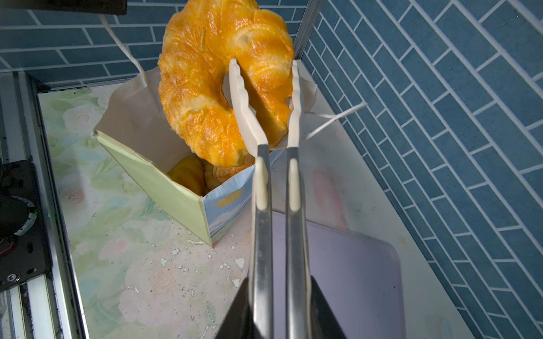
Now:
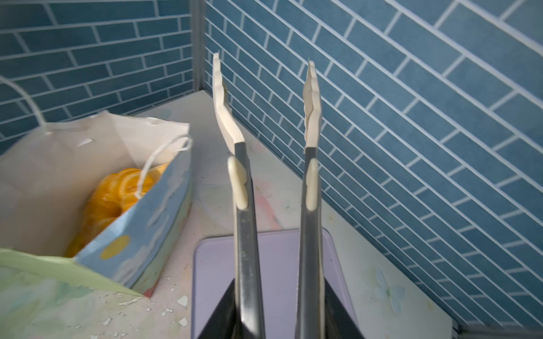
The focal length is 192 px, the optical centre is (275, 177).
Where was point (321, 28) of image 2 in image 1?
[505, 5]
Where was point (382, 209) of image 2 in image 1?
[483, 258]
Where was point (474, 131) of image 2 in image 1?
out of view
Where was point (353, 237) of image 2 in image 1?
[424, 272]
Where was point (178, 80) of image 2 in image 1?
hidden
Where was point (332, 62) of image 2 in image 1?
[498, 55]
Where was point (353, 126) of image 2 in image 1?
[490, 146]
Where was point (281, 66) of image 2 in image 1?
[411, 48]
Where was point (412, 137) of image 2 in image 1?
out of view
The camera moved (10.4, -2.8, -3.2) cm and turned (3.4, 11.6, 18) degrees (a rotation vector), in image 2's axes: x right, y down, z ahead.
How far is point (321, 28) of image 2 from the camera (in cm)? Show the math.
In image 1: (505, 5)
Lens distortion: small, but non-square pixels can throw off triangulation
Estimated depth ≈ 42.3 cm
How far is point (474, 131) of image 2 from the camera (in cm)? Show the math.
In image 1: out of view, so can't triangulate
Estimated depth ≈ 35.4 cm
